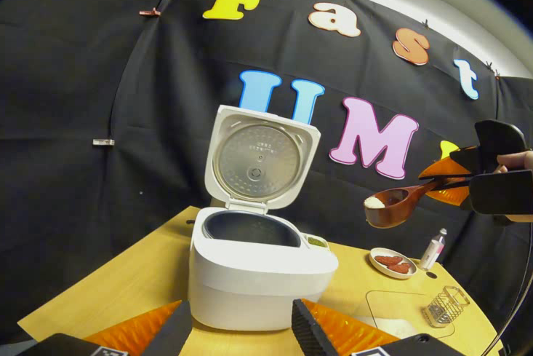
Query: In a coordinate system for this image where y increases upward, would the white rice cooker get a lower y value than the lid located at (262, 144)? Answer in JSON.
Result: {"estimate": "yes"}
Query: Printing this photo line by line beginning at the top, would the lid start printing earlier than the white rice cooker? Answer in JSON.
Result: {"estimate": "yes"}
